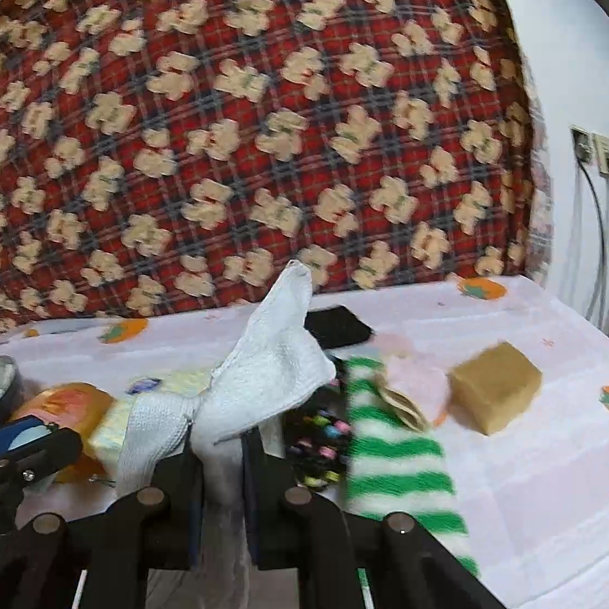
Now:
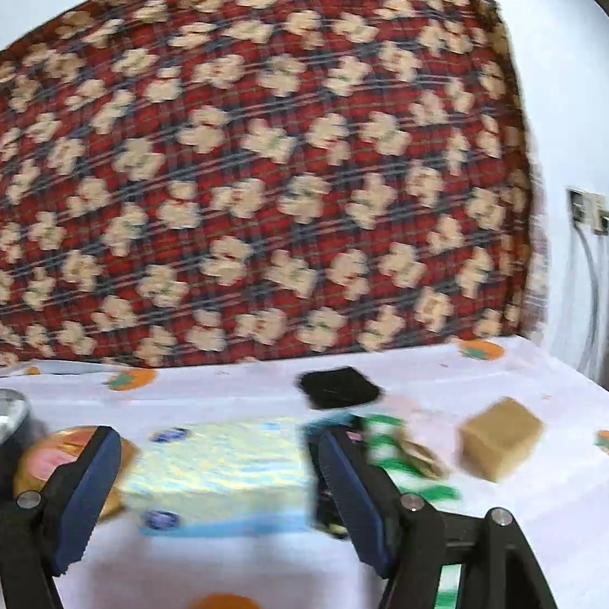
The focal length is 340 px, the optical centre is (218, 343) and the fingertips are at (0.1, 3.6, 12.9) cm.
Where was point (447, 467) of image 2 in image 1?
[428, 418]
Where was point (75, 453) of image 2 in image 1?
[53, 412]
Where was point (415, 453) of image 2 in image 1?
[394, 402]
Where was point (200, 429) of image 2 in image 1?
[172, 379]
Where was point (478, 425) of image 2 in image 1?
[468, 372]
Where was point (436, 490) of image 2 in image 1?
[415, 444]
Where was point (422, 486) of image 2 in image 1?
[402, 438]
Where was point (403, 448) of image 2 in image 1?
[382, 396]
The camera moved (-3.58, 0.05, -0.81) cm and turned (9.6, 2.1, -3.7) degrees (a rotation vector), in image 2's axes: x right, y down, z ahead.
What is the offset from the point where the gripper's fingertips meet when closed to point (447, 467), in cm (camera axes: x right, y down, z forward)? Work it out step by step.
Same point in image 1: (428, 418)
Lens distortion: too large to triangulate
Depth ≈ 16.9 cm
Right of the camera ≈ 14.6 cm
Down from the camera ≈ 7.9 cm
Offset = (right, down, depth) - fingertips = (14.6, 7.9, 16.9) - (0.1, 3.6, 12.9) = (14.5, 4.3, 4.0) cm
Is that point where the fingertips would close? no
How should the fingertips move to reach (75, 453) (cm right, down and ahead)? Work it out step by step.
Same point in image 1: (53, 412)
Lens distortion: large, but it has little effect on this depth
Without the rotation = (53, 412) rotated by (-9.6, -2.1, 3.7) degrees = (23, 464)
Disparity in x = 23 - 75 = -52 px
Pixels from centre = 23 - 218 = -195 px
Depth = (focal length * move right - pixels from centre * move ahead) / disparity = (340 * (-3.58) - (-195) * (-0.81)) / (-52) = (-1217.2 - 157.95) / (-52) = -1375.15 / (-52) = 26.4 cm
Right of the camera ≈ -12.5 cm
Down from the camera ≈ 9.6 cm
Offset = (right, down, depth) - fingertips = (-12.5, 9.6, 26.4) - (0.1, 3.6, 12.9) = (-12.6, 6.0, 13.5) cm
Is that point where the fingertips would close? no
